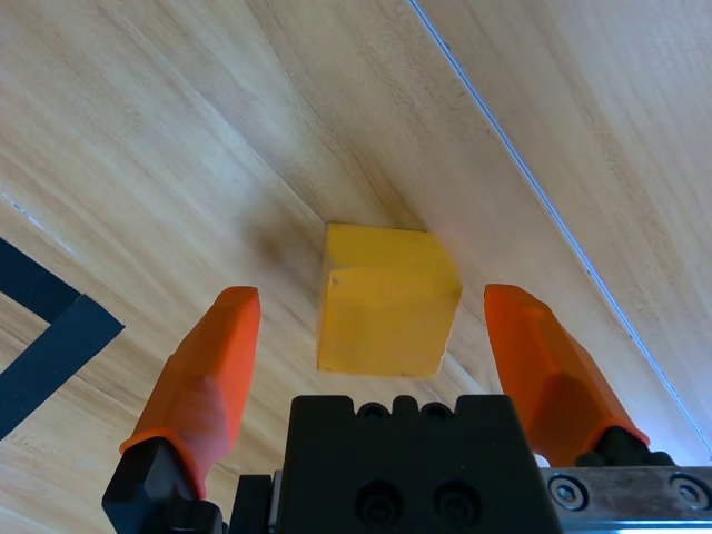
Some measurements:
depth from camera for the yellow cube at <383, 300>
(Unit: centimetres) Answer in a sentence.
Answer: The camera is separated from the yellow cube at <383, 300> by 12.8 cm.
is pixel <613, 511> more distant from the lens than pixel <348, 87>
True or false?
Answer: false
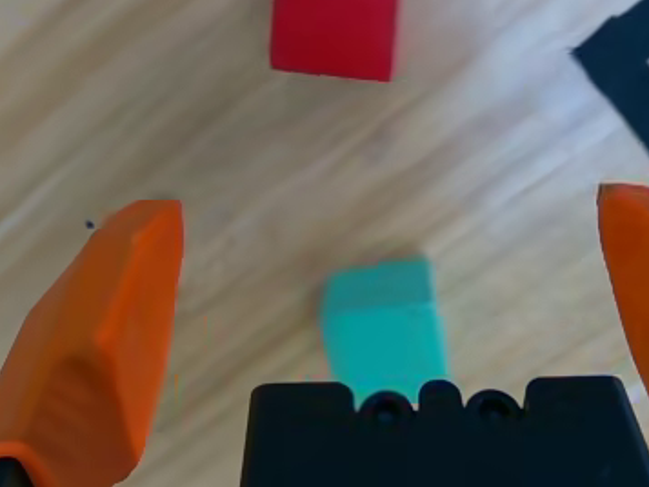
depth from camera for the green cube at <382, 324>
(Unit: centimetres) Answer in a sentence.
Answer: The camera is separated from the green cube at <382, 324> by 25.4 cm.
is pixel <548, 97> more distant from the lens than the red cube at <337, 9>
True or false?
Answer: true
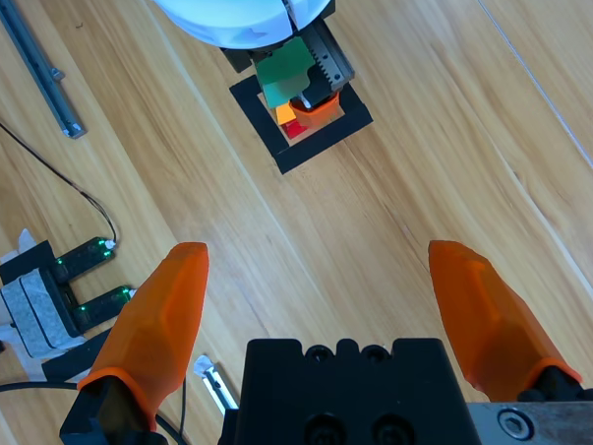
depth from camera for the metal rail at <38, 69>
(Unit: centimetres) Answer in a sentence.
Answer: The camera is separated from the metal rail at <38, 69> by 37.8 cm.
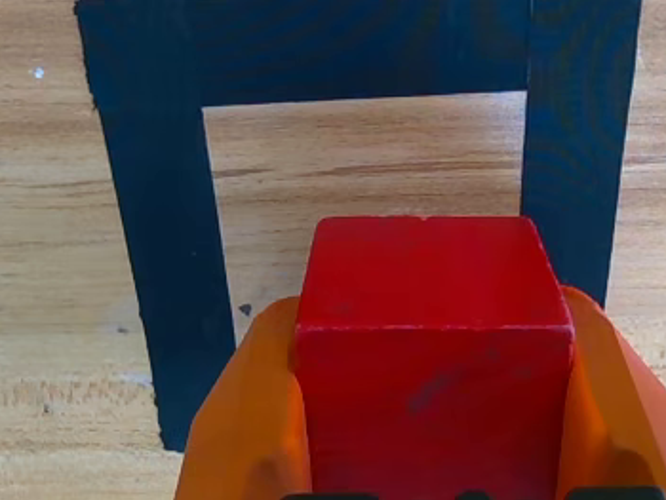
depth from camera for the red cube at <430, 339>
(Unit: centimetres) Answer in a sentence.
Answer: The camera is separated from the red cube at <430, 339> by 10.6 cm.
